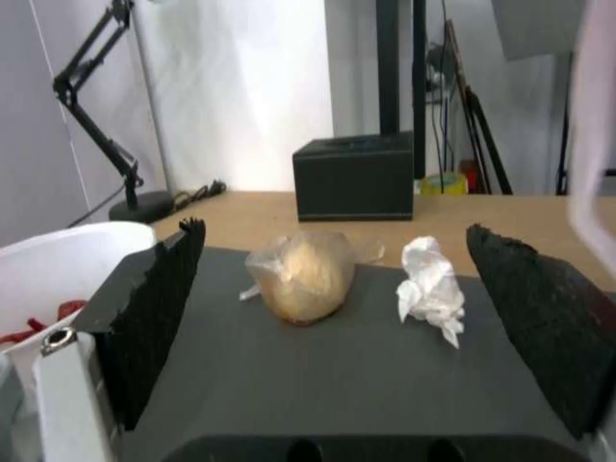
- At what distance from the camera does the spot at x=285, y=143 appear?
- 73.0 cm.
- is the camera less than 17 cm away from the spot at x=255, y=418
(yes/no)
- No.
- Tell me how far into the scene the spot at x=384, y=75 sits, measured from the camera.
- 72.2 cm.
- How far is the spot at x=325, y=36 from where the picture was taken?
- 63.0 cm.
